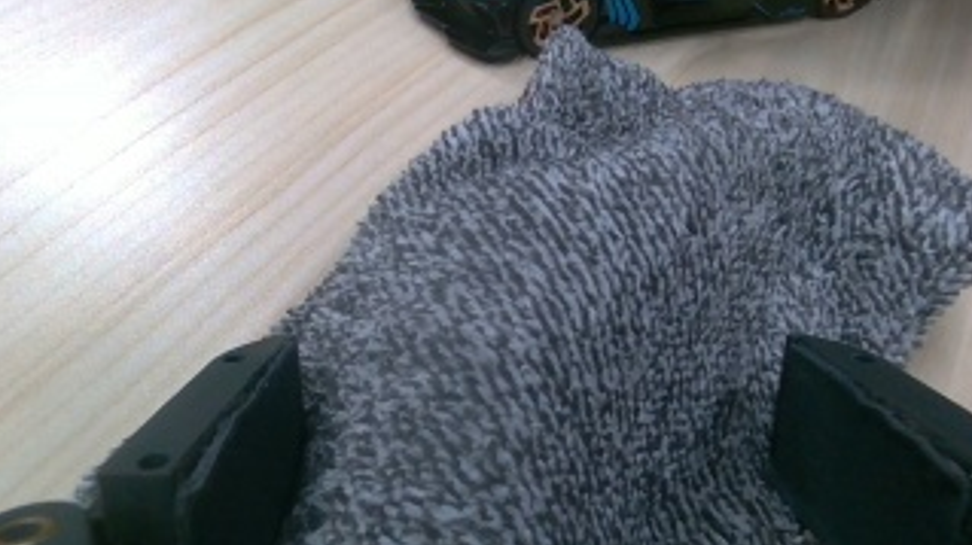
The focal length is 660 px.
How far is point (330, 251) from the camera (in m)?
0.144
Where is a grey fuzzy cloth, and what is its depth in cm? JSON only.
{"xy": [635, 315], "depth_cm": 8.2}
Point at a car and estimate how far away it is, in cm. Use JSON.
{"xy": [495, 7], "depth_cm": 17.2}
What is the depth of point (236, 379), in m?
0.078
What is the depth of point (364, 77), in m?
0.177
